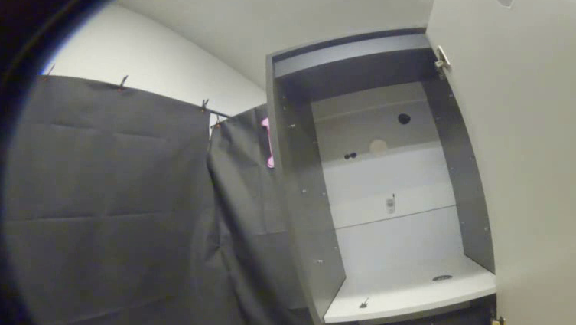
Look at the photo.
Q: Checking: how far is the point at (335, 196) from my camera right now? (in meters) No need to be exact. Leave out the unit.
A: 0.68
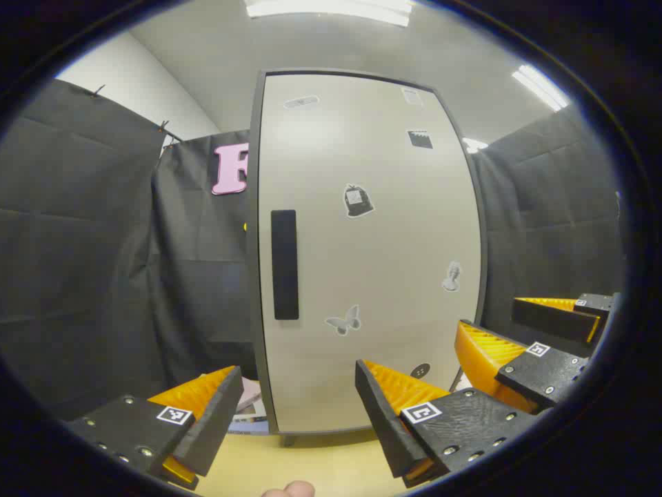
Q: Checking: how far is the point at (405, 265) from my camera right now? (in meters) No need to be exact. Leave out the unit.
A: 0.31
